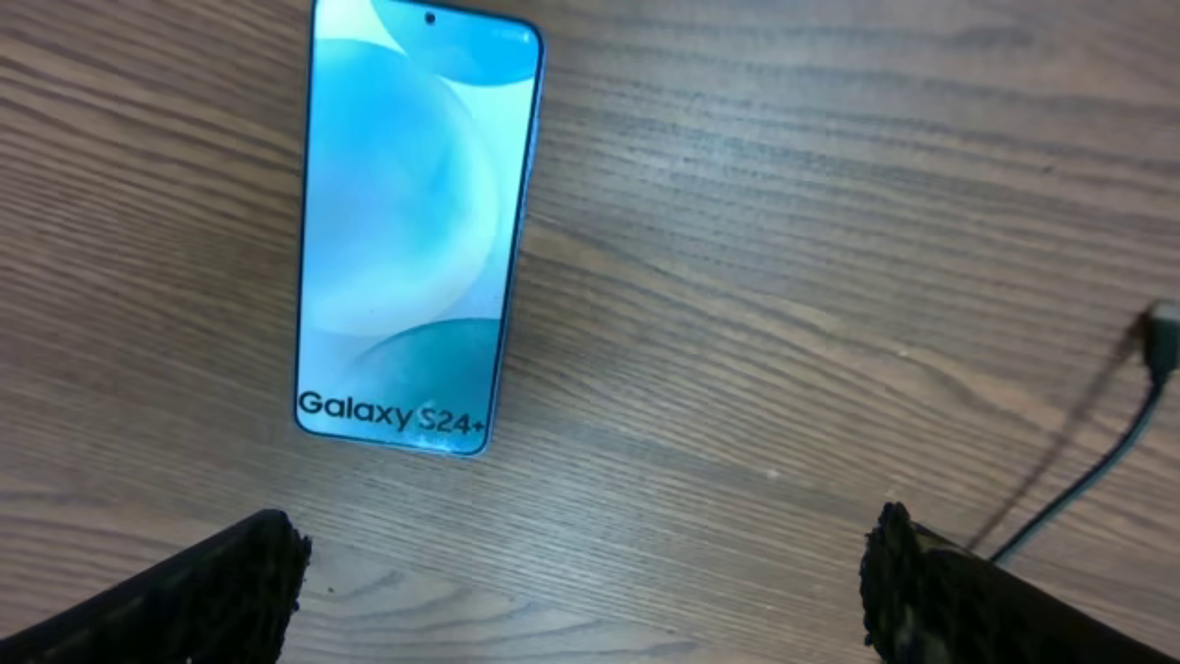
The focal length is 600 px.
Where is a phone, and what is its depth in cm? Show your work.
Location: (424, 71)
Edges: (303, 215), (518, 236)
Apparent size = sqrt((518 - 303)^2 + (236 - 215)^2) = 216 px
Physical size ≈ 7.4 cm
Depth = focal length * physical size / apparent size = 600 * 7.4 / 216 = 20.6 cm
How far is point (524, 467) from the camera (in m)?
0.248
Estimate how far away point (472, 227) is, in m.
0.208
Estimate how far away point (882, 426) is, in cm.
25.3
